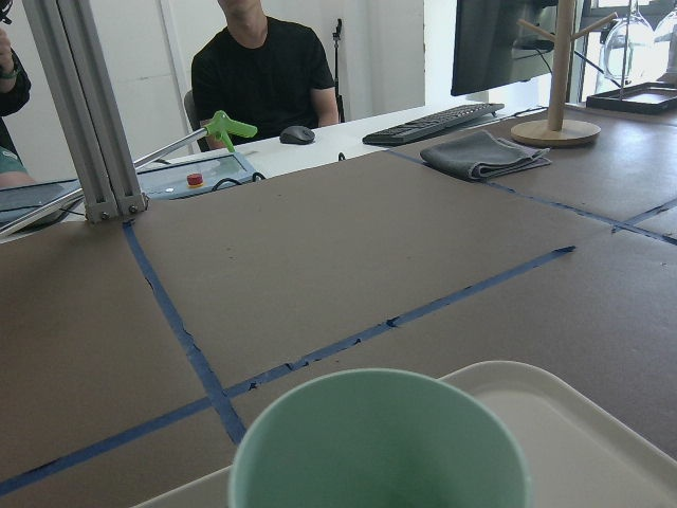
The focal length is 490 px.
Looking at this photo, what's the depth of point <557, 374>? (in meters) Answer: about 0.290 m
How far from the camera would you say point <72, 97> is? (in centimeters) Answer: about 52.4 cm
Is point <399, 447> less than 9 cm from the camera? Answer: no
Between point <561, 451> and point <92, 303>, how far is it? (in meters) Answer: about 0.368 m
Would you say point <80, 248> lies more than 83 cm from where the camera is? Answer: no
